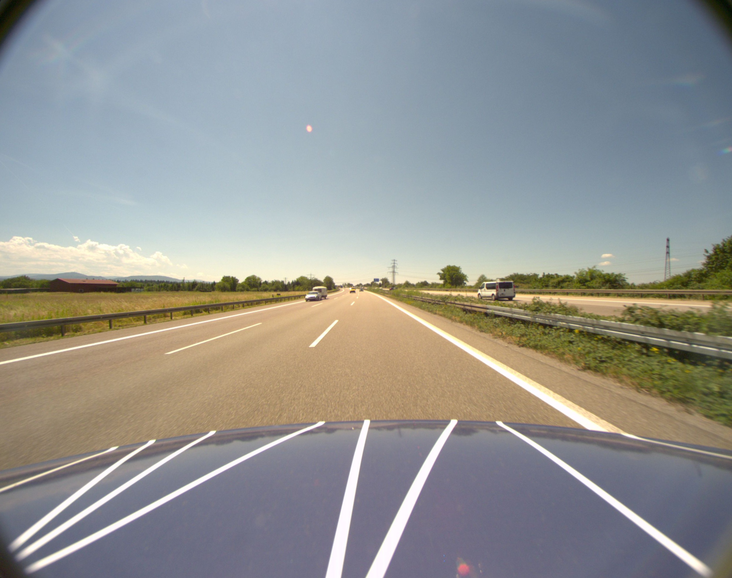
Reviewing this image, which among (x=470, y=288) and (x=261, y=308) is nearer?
(x=261, y=308)

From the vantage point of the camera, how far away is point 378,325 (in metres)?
11.2

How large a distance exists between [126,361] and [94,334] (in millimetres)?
7513

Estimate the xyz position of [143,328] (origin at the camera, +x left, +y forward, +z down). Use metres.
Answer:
(11.78, 13.55, 1.91)

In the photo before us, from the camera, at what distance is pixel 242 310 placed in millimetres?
24362

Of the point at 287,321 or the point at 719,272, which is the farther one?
the point at 719,272

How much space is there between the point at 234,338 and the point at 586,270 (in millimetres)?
39024

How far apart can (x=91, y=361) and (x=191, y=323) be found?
8.57 meters

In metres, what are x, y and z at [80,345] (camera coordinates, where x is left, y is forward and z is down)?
(10.33, 9.26, 1.93)

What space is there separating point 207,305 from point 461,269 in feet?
221

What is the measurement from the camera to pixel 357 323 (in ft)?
40.3

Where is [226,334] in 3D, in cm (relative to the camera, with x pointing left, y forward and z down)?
(578, 1058, 174)

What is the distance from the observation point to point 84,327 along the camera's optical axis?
13.4 m

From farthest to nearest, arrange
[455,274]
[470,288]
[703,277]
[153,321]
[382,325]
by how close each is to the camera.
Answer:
[455,274] > [470,288] > [703,277] > [153,321] > [382,325]

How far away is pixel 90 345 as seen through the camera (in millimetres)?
9168

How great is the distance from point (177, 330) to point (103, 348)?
3.68m

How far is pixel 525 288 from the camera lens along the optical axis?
72.1ft

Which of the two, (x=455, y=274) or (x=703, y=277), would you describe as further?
(x=455, y=274)

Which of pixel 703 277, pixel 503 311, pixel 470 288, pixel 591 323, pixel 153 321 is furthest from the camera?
pixel 470 288

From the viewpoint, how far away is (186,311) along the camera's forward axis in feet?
58.6

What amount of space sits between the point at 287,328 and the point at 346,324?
8.67 feet

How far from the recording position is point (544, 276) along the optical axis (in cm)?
3908

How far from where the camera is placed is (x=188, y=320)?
649 inches
